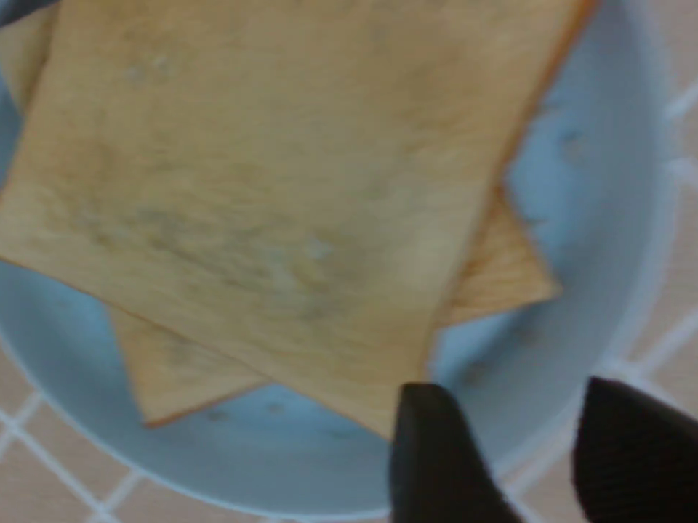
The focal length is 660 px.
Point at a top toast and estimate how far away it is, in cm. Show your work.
Pixel: (259, 182)
Edge pixels: (57, 25), (481, 216)
Size in the image = sqrt((481 - 57)^2 + (216 - 25)^2) = 465 px
Actual size ≈ 11.5 cm
Depth = focal length * actual size / size in the image = 660 * 11.5 / 465 = 16.3 cm
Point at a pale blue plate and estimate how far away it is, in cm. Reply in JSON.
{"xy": [587, 182], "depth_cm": 16.8}
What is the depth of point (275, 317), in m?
0.161
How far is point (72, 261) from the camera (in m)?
0.167
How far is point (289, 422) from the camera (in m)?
0.191
